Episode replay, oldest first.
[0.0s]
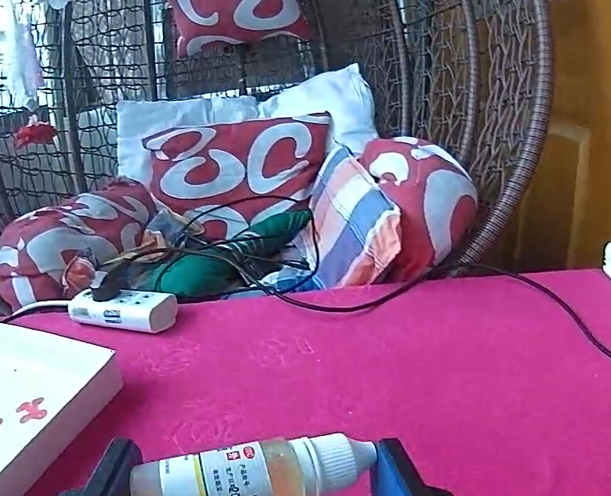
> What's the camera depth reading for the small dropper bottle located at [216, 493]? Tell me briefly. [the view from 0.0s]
Maybe 3.7 inches.
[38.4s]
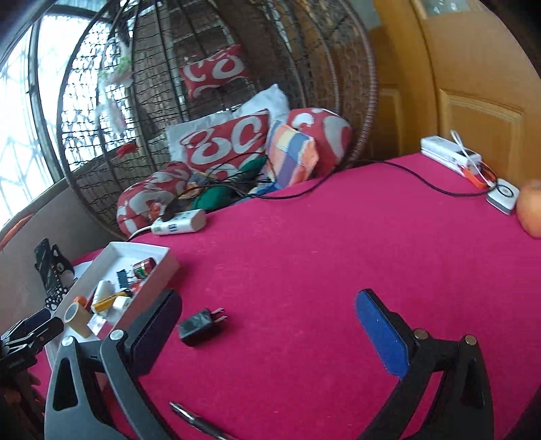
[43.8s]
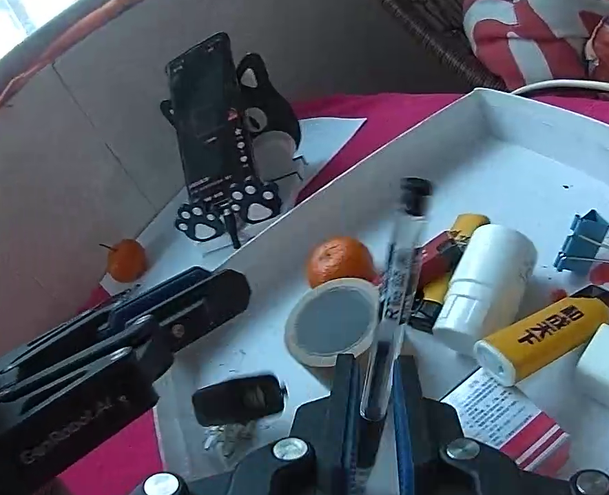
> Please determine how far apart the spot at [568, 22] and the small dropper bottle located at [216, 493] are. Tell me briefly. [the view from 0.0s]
Best guess: 29.6 inches.
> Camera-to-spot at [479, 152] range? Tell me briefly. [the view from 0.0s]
Depth: 26.5 inches.
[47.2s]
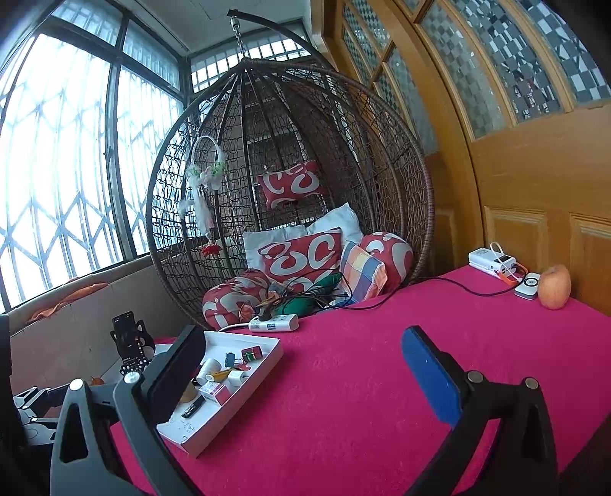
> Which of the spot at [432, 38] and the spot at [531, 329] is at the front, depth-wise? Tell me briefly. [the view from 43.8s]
Looks like the spot at [531, 329].
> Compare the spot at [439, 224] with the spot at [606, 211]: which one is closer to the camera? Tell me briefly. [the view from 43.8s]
Closer: the spot at [606, 211]
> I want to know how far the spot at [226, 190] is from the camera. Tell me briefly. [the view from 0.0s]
Close to 35.6 inches.
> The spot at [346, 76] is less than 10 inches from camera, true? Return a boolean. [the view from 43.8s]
False
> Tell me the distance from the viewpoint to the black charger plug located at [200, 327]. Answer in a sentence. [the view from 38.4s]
The camera is 7.7 inches from the black charger plug located at [200, 327].
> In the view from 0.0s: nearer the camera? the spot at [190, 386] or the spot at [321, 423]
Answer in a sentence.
It's the spot at [321, 423].
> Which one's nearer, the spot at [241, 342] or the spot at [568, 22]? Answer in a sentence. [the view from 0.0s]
That would be the spot at [241, 342].
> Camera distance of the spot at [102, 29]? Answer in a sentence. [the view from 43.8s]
I'd say 16.3 inches.
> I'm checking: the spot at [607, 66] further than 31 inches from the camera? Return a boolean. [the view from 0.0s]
False
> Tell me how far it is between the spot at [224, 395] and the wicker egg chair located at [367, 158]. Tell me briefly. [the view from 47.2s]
About 43.0 inches apart.
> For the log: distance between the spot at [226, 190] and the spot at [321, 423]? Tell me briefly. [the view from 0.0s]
Straight line: 25.3 inches.
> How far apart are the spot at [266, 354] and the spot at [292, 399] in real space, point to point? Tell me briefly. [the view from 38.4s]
2.1 inches or so.
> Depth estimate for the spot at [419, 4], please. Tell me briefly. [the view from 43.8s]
Roughly 16.3 inches from the viewpoint.
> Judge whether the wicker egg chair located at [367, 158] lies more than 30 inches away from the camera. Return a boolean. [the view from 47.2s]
True
